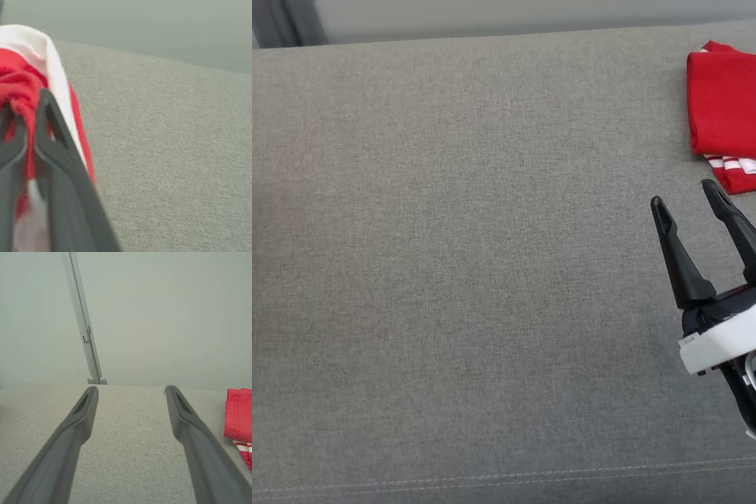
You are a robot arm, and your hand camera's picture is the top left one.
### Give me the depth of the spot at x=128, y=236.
Roughly 10.2 inches.

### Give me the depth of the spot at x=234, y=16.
Roughly 28.3 inches.

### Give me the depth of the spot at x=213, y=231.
Roughly 11.7 inches.

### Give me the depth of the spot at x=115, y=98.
Roughly 13.7 inches.

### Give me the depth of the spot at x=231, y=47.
Roughly 30.8 inches.

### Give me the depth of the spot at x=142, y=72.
Roughly 15.8 inches.

